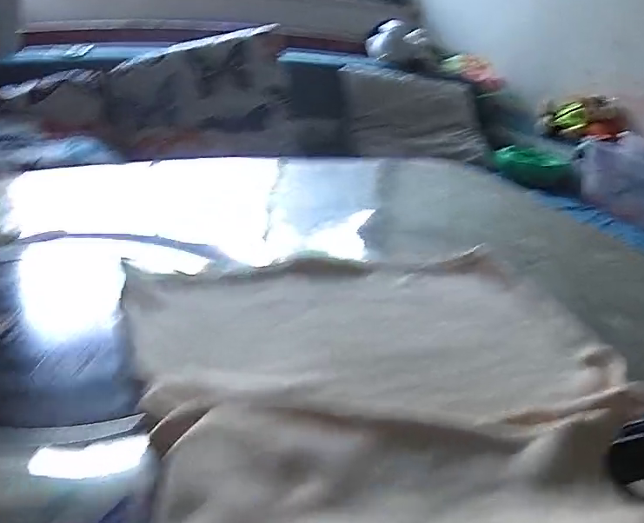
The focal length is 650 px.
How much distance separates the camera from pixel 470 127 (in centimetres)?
261.5

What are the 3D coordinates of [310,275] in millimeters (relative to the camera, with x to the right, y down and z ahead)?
(-8, 10, 441)

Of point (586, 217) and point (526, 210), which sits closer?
point (526, 210)

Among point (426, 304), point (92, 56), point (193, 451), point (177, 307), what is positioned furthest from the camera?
point (92, 56)

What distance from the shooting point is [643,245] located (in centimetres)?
190.2

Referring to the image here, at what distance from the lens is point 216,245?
1.623 ft

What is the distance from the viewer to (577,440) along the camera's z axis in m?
0.258

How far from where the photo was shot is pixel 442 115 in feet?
8.382

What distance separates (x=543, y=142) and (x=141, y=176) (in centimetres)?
220.7

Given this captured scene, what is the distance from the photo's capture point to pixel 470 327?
0.400 metres

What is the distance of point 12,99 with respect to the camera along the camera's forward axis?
179.3cm

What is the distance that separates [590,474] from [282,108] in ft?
6.906

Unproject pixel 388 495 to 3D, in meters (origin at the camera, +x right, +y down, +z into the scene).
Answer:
(0.025, 0.083, 0.222)

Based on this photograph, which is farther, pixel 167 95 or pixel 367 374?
pixel 167 95

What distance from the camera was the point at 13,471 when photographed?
0.231m

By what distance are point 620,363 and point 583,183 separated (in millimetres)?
2102

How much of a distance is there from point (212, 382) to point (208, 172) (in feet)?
1.421
